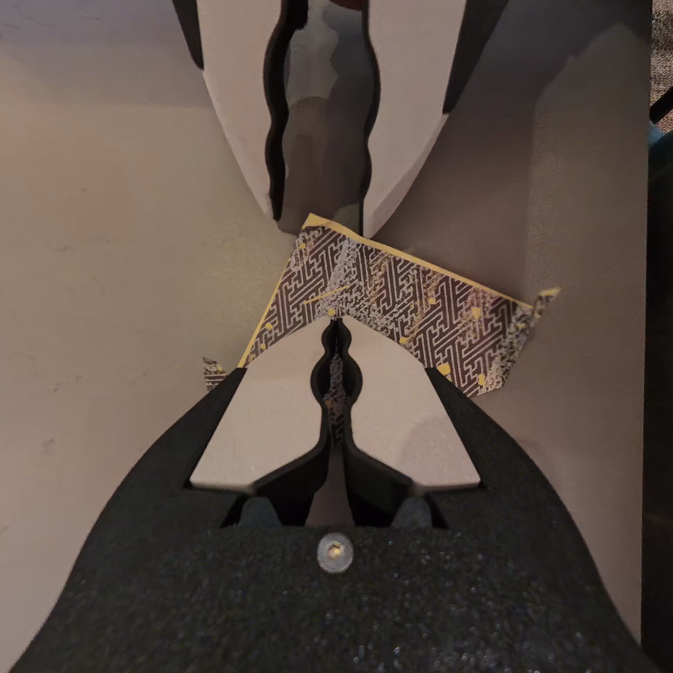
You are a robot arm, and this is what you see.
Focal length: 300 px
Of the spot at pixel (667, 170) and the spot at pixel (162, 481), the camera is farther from the spot at pixel (667, 170).
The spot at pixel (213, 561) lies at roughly 47 millimeters from the camera.
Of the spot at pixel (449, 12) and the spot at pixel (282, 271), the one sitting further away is the spot at pixel (282, 271).
